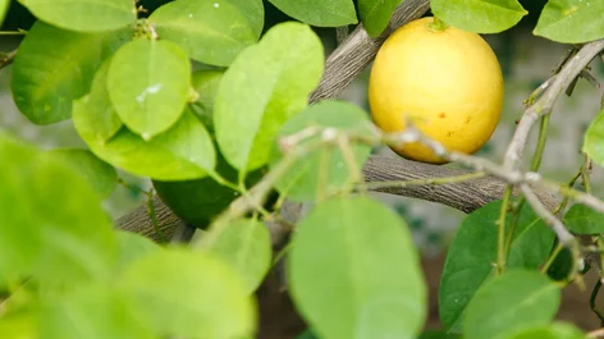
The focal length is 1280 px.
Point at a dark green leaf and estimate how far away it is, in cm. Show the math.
Pixel: (206, 27)
Endpoints: (150, 17), (257, 37)
Size in the image = √((257 − 150)² + (37 − 17)²) = 109 px
Real size ≈ 5.1 cm
Distance from the camera = focal length × real size / size in the image = 1280 × 5.1 / 109 = 59.9 cm
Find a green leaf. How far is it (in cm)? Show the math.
Pixel: (265, 92)
Endpoints: (225, 157), (305, 26)
Size in the image = √((305 − 225)² + (157 − 26)²) = 153 px
Real size ≈ 6.5 cm
Distance from the camera = focal length × real size / size in the image = 1280 × 6.5 / 153 = 54.4 cm
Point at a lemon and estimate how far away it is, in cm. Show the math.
Pixel: (437, 88)
Endpoints: (380, 49), (494, 129)
Size in the image = √((494 − 380)² + (129 − 49)²) = 139 px
Real size ≈ 7.4 cm
Distance from the camera = focal length × real size / size in the image = 1280 × 7.4 / 139 = 68.1 cm
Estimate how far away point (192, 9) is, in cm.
60.1
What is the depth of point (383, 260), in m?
0.434
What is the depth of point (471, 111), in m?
0.676
